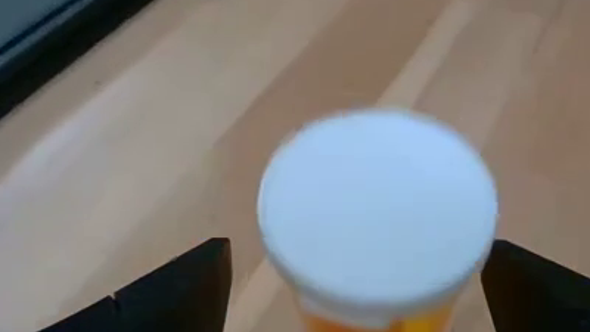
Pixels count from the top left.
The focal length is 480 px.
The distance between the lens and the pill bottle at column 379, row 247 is 0.09 metres.
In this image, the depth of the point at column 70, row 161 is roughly 0.20 metres.
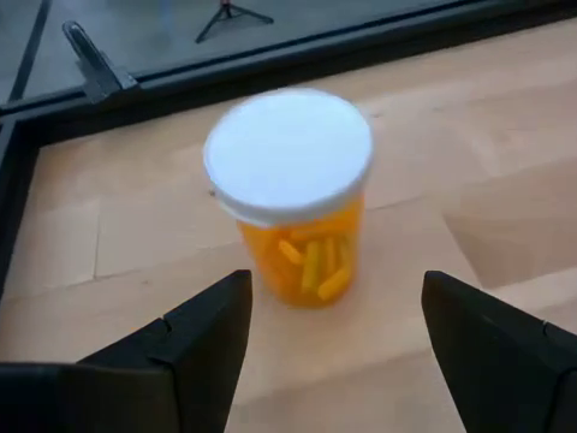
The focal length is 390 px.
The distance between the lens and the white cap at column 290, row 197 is 0.11 metres.
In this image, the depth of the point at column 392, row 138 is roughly 0.20 metres.
